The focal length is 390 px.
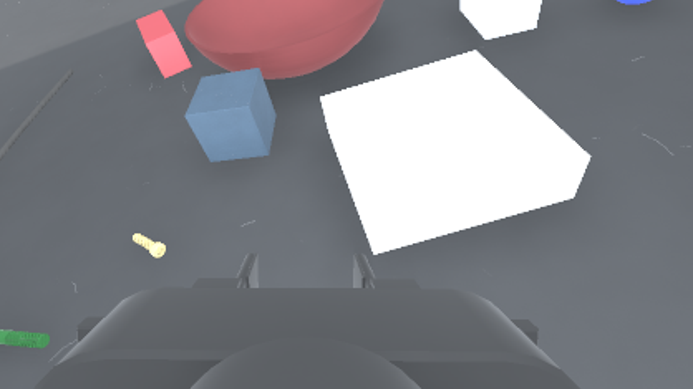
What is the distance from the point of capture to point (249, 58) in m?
0.29

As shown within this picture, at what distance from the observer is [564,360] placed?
0.19m

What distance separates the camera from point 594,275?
208 millimetres

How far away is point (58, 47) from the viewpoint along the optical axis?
502 millimetres

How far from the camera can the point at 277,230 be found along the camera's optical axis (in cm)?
24.7

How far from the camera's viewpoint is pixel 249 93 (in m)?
0.26

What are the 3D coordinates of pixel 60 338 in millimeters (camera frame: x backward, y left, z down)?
(-218, 173, 85)

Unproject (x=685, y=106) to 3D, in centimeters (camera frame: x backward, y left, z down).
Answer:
(-26.9, -20.6, -5.8)

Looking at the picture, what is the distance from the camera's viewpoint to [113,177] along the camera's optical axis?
302mm

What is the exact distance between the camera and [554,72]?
30.7 cm
